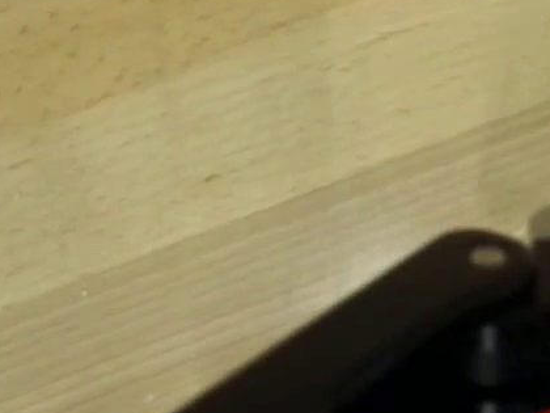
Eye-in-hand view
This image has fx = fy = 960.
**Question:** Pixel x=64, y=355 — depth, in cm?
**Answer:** 30.9

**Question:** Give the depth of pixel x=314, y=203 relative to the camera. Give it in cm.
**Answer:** 27.7

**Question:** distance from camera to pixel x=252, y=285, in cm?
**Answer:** 29.1

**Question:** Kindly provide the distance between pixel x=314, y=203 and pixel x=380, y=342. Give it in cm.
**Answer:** 17.3

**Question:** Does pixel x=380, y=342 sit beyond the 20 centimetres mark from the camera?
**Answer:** No

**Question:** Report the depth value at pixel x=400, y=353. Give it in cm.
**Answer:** 10.3

